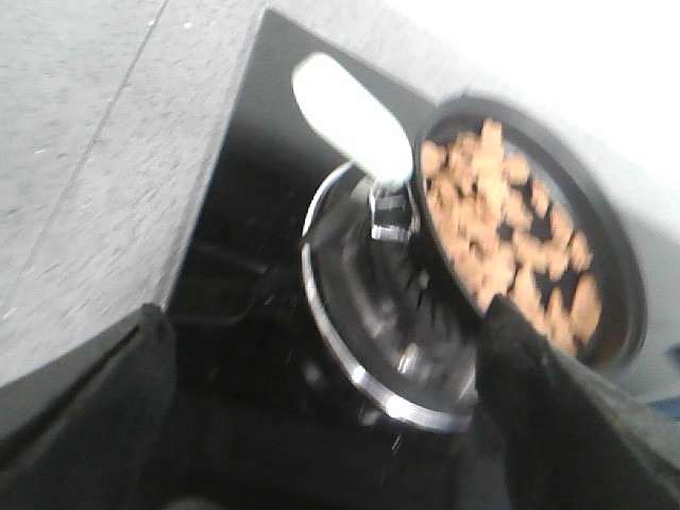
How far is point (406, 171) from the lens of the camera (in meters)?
0.220

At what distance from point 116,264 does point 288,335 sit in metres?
0.092

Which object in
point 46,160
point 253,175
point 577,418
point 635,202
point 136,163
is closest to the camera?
point 577,418

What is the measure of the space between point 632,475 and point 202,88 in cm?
31.3

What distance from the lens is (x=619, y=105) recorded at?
1.834 ft

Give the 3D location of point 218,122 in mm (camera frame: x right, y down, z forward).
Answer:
(-75, -67, 321)

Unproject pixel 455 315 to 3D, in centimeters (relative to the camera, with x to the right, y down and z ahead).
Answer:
(5.4, 3.9, 24.4)

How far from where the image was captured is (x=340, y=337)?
11.10 inches

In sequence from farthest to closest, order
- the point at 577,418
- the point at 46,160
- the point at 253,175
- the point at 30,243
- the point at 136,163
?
the point at 253,175, the point at 136,163, the point at 46,160, the point at 30,243, the point at 577,418

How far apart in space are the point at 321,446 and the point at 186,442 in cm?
6.6

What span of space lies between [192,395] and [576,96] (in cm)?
49.8

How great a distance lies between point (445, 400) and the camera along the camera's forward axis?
29.1cm

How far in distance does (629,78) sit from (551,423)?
548 millimetres

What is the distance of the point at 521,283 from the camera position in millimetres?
278

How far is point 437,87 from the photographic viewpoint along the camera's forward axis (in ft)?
1.489

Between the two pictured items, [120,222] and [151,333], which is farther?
[120,222]

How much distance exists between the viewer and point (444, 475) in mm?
283

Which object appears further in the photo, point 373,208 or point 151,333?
point 373,208

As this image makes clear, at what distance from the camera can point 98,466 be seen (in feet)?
0.246

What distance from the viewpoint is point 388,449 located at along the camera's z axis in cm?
27.3

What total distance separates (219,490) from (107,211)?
141 millimetres

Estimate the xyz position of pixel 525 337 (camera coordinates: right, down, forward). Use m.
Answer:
(0.033, 0.019, 0.094)

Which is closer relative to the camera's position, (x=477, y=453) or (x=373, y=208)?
(x=373, y=208)
